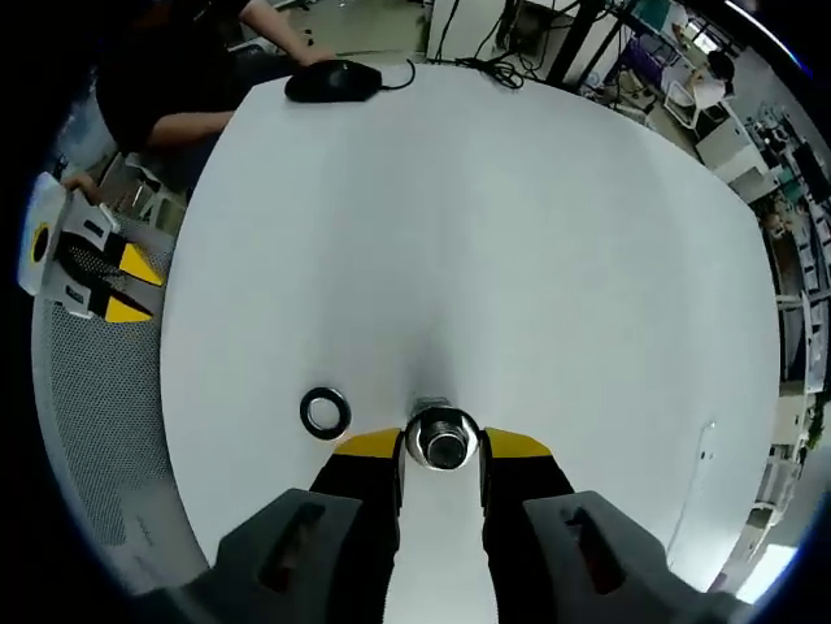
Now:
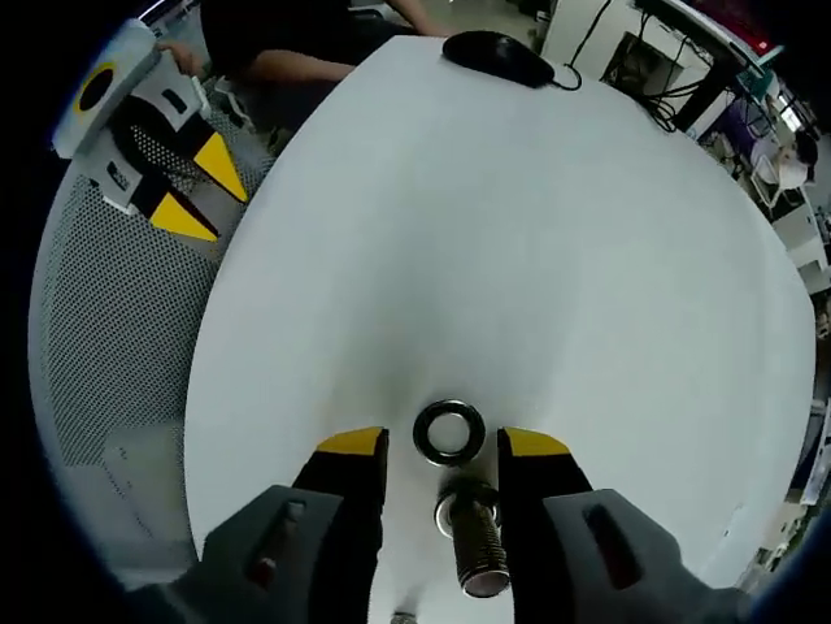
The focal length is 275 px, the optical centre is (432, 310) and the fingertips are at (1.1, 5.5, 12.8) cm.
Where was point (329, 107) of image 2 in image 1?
[208, 179]
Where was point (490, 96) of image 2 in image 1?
[333, 122]
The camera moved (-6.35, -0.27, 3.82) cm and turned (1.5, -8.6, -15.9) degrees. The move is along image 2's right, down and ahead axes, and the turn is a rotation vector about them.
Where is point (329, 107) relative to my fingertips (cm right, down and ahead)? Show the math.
Same point in image 1: (208, 179)
Lens distortion: too large to triangulate
Estimated depth ≈ 17.9 cm
Right of the camera ≈ -9.1 cm
Down from the camera ≈ -17.8 cm
Offset = (right, down, depth) - fingertips = (-9.1, -17.8, 17.9) - (1.1, 5.5, 12.8) = (-10.2, -23.3, 5.1) cm
Between the fingers? no
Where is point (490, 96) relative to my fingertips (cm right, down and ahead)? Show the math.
Same point in image 1: (333, 122)
Lens distortion: too large to triangulate
Estimated depth ≈ 17.7 cm
Right of the camera ≈ 4.9 cm
Down from the camera ≈ -18.1 cm
Offset = (right, down, depth) - fingertips = (4.9, -18.1, 17.7) - (1.1, 5.5, 12.8) = (3.8, -23.6, 4.9) cm
Between the fingers? no
